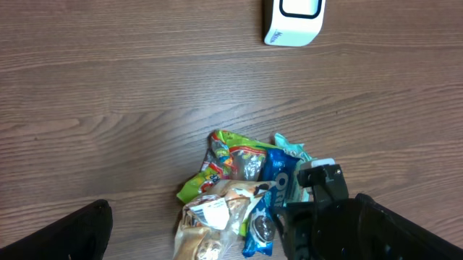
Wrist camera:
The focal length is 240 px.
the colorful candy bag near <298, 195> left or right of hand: right
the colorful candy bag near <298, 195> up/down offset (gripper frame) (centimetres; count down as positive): 18.4
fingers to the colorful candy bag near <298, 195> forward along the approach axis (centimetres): 21.9
